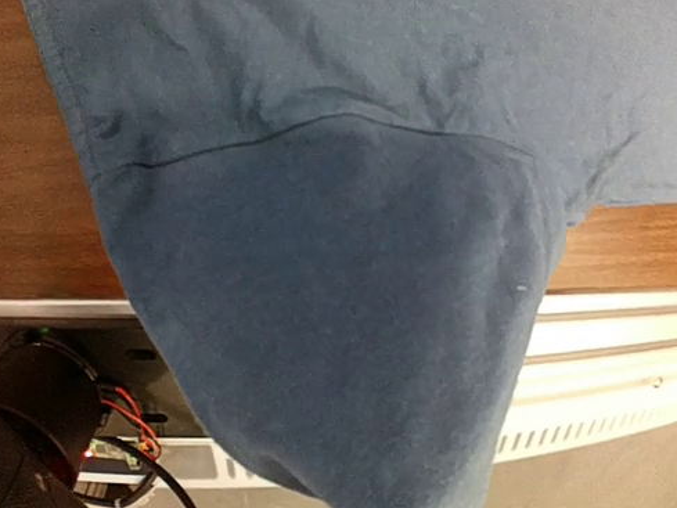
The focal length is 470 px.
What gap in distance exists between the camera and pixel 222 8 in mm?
176

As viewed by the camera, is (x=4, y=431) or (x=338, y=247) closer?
(x=4, y=431)

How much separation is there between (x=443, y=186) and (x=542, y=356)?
0.458 feet

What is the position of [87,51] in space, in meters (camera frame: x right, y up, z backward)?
(-0.110, 0.089, -0.172)

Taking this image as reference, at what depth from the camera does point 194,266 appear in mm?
182

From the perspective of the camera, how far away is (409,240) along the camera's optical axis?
181 mm

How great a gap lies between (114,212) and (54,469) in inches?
4.48

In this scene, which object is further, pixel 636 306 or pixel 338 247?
pixel 636 306

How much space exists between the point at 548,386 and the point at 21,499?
0.285 m

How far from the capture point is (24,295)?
0.204m

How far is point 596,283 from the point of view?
0.819 ft

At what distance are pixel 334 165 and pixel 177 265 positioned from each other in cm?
7.6

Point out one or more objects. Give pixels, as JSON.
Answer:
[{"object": "sleeve", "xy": [338, 349]}]

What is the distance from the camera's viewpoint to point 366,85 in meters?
0.192

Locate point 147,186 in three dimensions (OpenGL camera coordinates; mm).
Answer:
(-82, 30, -188)

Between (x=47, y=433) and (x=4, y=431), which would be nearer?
(x=4, y=431)

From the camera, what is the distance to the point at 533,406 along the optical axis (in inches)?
10.71

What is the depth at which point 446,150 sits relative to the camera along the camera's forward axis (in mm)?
196
